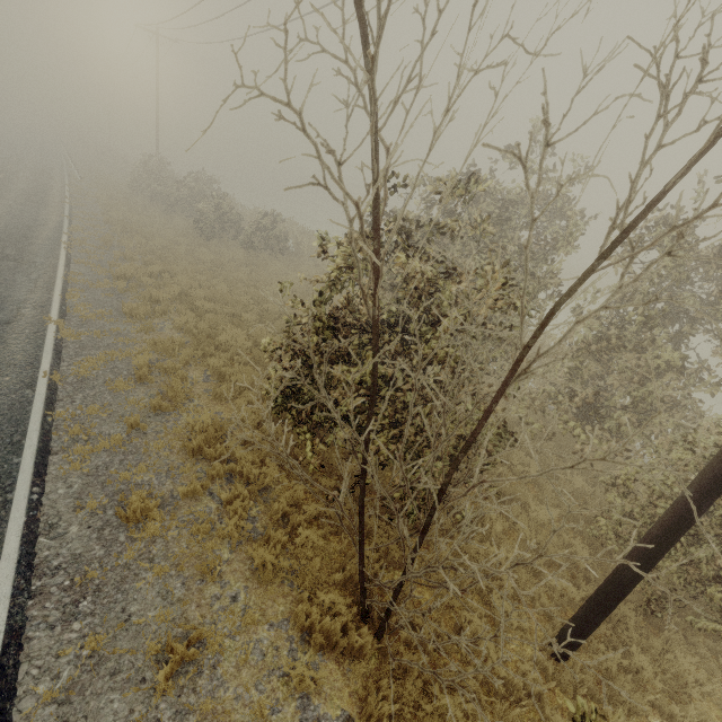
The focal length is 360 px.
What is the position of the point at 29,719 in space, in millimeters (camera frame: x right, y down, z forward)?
(-3456, 3738, 3768)

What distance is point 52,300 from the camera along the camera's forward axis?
11516 millimetres

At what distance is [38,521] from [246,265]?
657 inches

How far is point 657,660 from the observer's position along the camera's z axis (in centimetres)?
590

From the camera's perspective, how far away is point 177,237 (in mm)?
20375

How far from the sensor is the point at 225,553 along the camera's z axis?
5.77m

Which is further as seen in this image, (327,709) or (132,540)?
(132,540)

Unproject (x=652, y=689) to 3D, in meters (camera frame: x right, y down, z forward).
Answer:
(4.23, 4.77, 5.24)

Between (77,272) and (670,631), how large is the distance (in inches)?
784

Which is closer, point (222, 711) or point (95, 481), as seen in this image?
point (222, 711)

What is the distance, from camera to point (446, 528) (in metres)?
6.94

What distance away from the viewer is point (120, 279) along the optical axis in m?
14.4

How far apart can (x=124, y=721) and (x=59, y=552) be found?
252cm

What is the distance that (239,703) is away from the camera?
4.25 metres

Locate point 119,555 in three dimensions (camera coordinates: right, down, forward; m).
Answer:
(-3.62, 2.91, 5.40)

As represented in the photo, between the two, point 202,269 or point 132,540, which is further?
point 202,269

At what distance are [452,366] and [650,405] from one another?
576 cm

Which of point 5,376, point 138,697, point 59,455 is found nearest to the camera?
point 138,697

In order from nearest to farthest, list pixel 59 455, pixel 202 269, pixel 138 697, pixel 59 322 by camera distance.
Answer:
1. pixel 138 697
2. pixel 59 455
3. pixel 59 322
4. pixel 202 269

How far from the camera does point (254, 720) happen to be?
4.15 m
